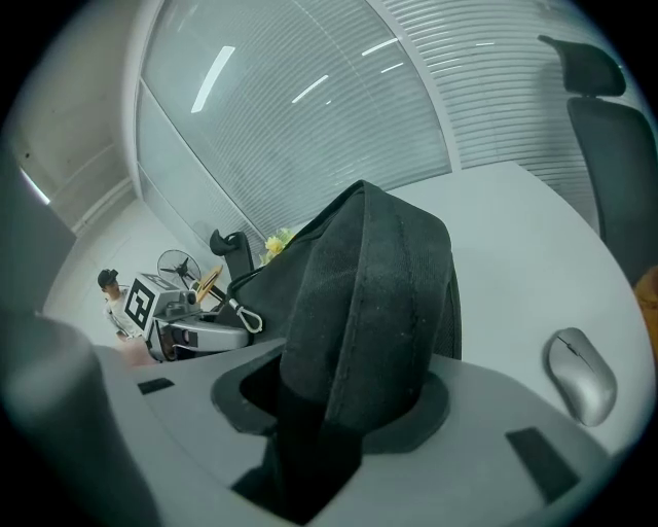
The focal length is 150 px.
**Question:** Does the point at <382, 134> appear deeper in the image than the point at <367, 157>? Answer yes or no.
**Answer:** no

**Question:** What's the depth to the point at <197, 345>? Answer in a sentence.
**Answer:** That's 5.2 in.

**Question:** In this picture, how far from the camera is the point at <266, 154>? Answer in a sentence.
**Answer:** The camera is 22.4 in from the point at <266, 154>.

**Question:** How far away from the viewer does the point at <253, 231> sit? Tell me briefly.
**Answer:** 39.6 in, roughly.

